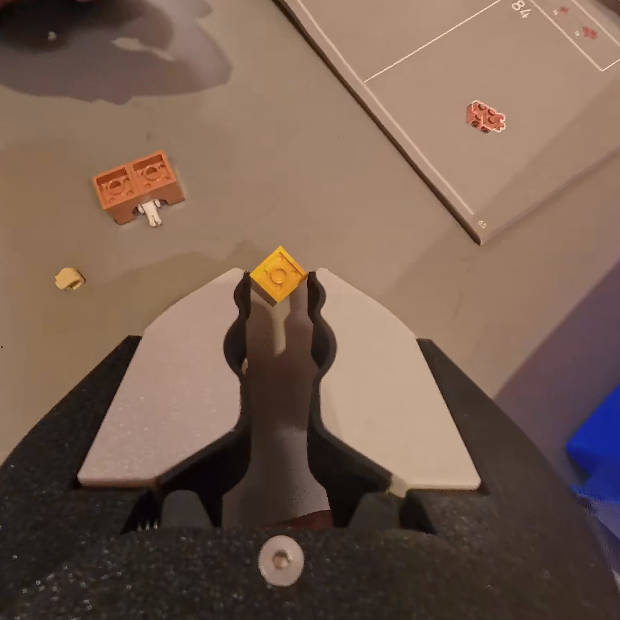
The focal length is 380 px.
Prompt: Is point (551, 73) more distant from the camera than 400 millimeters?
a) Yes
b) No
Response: b

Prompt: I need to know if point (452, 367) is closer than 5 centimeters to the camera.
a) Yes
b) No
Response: b

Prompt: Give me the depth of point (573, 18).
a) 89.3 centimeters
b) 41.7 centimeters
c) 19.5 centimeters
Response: c

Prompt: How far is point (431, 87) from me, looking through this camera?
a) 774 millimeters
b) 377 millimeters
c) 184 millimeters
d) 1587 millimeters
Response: c

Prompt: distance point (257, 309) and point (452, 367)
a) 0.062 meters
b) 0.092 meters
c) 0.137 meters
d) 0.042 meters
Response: b

